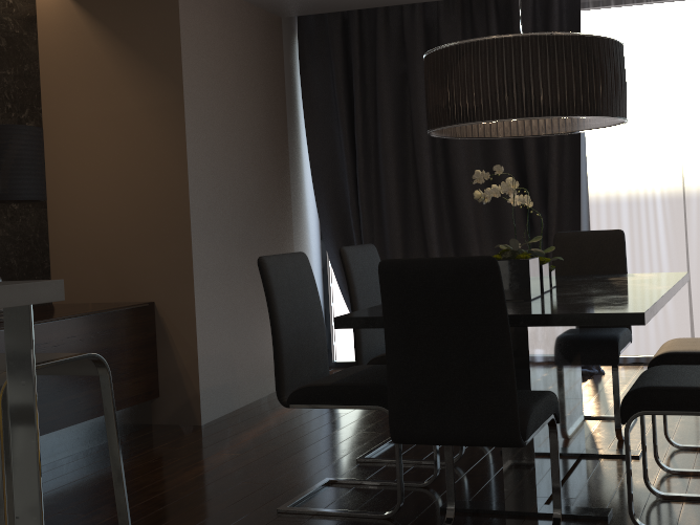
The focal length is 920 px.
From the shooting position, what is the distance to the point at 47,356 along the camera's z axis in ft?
7.53

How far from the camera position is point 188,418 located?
17.3 feet

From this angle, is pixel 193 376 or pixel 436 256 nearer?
pixel 193 376

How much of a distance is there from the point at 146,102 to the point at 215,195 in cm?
64

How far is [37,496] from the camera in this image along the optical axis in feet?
6.27

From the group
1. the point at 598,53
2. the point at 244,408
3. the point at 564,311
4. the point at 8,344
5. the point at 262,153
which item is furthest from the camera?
the point at 262,153

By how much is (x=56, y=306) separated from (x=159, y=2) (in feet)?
5.87

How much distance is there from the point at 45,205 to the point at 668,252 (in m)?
3.92

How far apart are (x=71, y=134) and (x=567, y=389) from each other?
3.28 meters

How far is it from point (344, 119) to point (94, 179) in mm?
1830

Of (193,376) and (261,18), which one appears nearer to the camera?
(193,376)

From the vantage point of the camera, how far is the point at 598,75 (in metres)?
3.26

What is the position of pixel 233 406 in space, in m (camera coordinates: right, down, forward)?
(-0.67, 0.84, 5.59)

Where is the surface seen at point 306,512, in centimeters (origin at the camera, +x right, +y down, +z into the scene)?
(-16, 93, 352)

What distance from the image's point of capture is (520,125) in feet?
11.6

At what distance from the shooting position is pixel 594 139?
20.0 feet

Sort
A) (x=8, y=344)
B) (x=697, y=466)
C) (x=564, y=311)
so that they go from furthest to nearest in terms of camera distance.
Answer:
1. (x=697, y=466)
2. (x=564, y=311)
3. (x=8, y=344)

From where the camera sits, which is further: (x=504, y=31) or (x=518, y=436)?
(x=504, y=31)

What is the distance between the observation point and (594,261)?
4.60m

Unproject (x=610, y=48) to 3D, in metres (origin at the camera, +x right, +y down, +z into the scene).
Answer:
(0.97, -0.80, 3.31)

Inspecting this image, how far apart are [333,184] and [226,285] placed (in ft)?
4.77

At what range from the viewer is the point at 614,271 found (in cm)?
455

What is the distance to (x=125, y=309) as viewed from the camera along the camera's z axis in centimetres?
511
